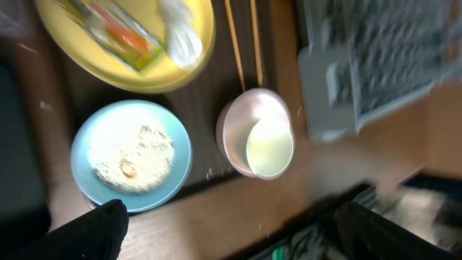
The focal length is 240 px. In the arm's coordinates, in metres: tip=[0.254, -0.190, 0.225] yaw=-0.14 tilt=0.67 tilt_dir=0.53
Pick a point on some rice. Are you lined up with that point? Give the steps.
Rice: at (131, 158)
Spot straight below the gripper: (135, 147)
Offset right in the picture ≈ -0.005 m
Offset up in the picture ≈ -0.013 m
Picture right, in the arm's axes = (cos(yaw), sin(yaw)) = (cos(-0.14), sin(-0.14)) = (0.990, -0.140)
Picture up, in the arm's axes = (-sin(yaw), cos(yaw)) = (0.140, 0.990)
Move = offset right · picture right + offset up · picture up = -0.005 · (0.990, -0.140) + (-0.013) · (0.140, 0.990) = (-0.007, -0.012) m
Target = tip + move = (0.254, -0.190) + (-0.007, -0.012) = (0.247, -0.202) m
Length of the move = √((-0.007)² + (-0.012)²) = 0.014 m
Lined up (within 0.02 m)? 0.014 < 0.02, so yes
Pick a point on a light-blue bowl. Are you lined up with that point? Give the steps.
Light-blue bowl: at (131, 110)
Spot straight below the gripper: (135, 147)
Offset right in the picture ≈ -0.007 m
Offset up in the picture ≈ 0.043 m
Picture right, in the arm's axes = (cos(yaw), sin(yaw)) = (cos(-0.14), sin(-0.14)) = (0.990, -0.140)
Picture up, in the arm's axes = (-sin(yaw), cos(yaw)) = (0.140, 0.990)
Move = offset right · picture right + offset up · picture up = -0.007 · (0.990, -0.140) + 0.043 · (0.140, 0.990) = (-0.001, 0.044) m
Target = tip + move = (0.254, -0.190) + (-0.001, 0.044) = (0.253, -0.146) m
Length of the move = √((-0.001)² + 0.044²) = 0.044 m
Lined up (within 0.02 m)? 0.044 ≥ 0.02, so no
